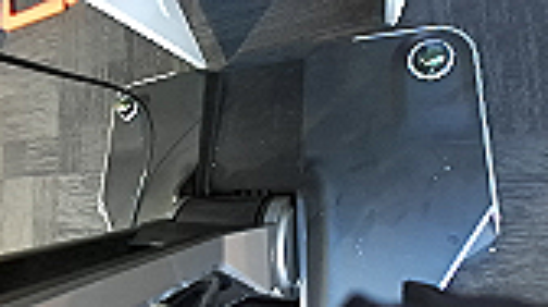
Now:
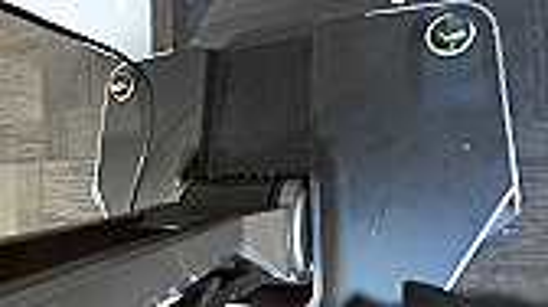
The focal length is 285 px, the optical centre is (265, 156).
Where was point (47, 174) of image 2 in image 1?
[60, 187]
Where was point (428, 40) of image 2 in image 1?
[410, 65]
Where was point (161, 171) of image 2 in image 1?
[161, 188]
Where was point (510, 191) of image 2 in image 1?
[490, 210]
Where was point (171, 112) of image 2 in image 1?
[171, 131]
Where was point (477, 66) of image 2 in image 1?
[458, 89]
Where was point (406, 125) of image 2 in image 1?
[389, 146]
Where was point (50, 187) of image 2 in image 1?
[63, 199]
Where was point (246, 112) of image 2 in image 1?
[241, 131]
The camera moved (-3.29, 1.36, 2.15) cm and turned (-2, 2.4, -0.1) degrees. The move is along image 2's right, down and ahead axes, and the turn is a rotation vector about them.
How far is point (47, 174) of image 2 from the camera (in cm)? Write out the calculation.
In image 1: (60, 187)
Lens distortion: small
Without the rotation = (60, 187) rotated by (2, -2.4, 0.1) degrees = (42, 177)
Shift in x = 42 - 47 = -5 px, too small to triangulate
Depth by eye ≈ 101.6 cm
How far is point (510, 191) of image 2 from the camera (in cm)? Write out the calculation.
In image 1: (490, 210)
Lens distortion: small
Without the rotation = (490, 210) rotated by (2, -2.4, 0.1) degrees = (470, 199)
Shift in x = 470 - 510 = -40 px
Pixels from centre = 470 - 265 = 205 px
Depth = (focal length × move right - pixels from centre × move ahead) / shift = (285 × (-3.29) - 205 × 2.15) / (-40) = (-937.65 - 440.75) / (-40) = -1378.4 / (-40) = 34.5 cm
